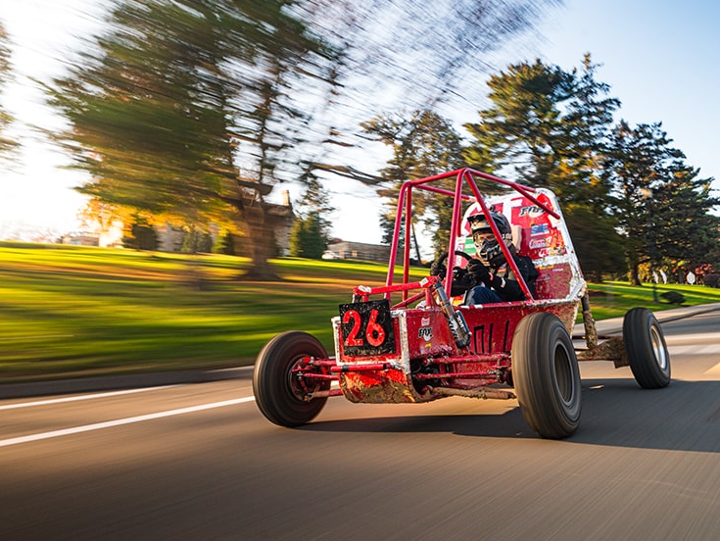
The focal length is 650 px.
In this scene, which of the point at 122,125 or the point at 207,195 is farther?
the point at 207,195

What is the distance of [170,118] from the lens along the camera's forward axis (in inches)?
393

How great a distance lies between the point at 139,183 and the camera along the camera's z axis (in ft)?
33.1

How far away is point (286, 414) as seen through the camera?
16.5 ft

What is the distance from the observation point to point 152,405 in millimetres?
6553

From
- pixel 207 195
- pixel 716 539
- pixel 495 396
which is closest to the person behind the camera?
pixel 716 539

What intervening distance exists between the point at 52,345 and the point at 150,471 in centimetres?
934

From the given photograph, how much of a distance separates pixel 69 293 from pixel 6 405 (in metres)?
13.6

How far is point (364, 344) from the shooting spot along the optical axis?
4.49 m

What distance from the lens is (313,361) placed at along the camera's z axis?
5.04 metres

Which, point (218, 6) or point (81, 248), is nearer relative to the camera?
point (218, 6)

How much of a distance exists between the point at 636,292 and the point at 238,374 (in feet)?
146

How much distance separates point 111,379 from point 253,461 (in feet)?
17.1

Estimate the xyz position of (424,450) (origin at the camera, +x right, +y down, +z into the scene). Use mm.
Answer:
(418, 1163, 4219)

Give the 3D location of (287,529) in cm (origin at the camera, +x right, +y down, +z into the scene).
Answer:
(-31, 112, 281)

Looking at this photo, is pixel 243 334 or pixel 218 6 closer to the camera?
pixel 218 6

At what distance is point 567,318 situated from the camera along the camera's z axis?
6164 mm

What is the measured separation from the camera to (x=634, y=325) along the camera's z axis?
6.25 m

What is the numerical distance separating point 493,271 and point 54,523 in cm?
451

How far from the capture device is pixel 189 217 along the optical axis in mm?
11569

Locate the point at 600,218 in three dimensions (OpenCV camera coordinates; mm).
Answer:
(10541, -2301, 28615)

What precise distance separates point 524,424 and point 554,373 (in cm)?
84

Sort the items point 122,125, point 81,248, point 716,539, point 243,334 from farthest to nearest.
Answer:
point 81,248
point 243,334
point 122,125
point 716,539
